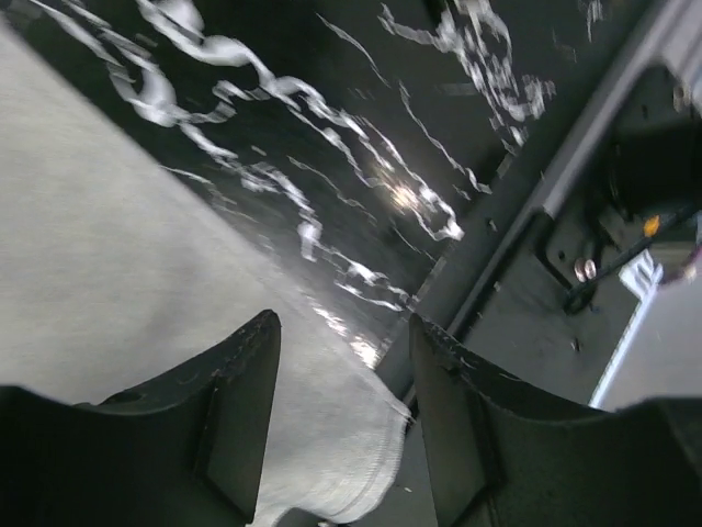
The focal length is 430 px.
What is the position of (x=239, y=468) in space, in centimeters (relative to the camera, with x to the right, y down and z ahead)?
(-2.3, 4.1, 8.7)

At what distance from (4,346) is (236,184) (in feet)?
0.42

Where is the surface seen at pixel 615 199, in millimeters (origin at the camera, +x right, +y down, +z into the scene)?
(190, -49, 306)

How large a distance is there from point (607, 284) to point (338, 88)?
0.794 ft

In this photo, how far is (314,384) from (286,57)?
7.05 inches

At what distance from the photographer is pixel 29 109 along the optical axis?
19.2cm

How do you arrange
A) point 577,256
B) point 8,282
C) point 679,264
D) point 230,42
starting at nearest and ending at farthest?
point 8,282 → point 230,42 → point 577,256 → point 679,264

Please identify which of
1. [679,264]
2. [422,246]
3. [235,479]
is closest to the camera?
[235,479]

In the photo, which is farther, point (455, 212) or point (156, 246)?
point (455, 212)

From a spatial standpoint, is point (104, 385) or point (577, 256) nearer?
point (104, 385)

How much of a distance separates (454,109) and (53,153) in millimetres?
225

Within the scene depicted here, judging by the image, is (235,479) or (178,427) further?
(235,479)

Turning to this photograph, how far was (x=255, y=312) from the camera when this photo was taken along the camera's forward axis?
226mm

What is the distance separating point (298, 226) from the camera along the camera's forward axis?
0.24 m

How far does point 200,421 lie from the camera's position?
7.0cm

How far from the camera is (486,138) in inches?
11.20

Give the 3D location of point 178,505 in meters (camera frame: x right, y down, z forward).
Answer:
(-0.027, 0.036, 0.065)

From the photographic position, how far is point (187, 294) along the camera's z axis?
215 millimetres

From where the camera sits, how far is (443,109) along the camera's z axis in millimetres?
272

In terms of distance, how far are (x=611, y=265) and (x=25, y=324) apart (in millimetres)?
351

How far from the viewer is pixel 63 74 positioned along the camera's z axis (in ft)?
0.65

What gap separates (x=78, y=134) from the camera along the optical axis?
20.0 centimetres

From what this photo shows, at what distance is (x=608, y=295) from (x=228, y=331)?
275 millimetres
